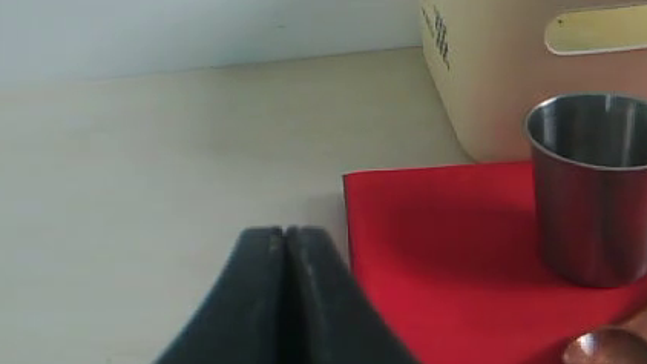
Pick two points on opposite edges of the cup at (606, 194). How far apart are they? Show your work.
Physical span ≈ 9.6 cm
Edges: (606, 94), (606, 286)
Span in pixels = 286 − 94 = 192 px
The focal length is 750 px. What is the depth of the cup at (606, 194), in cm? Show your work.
Depth = focal length × physical span ÷ span in pixels = 750 × 9.6 ÷ 192 = 37.5 cm
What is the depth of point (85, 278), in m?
0.446
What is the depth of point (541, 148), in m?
0.363
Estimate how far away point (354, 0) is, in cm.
66.2
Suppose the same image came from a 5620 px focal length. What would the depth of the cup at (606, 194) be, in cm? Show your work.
Depth = focal length × physical span ÷ span in pixels = 5620 × 9.6 ÷ 192 = 281.0 cm
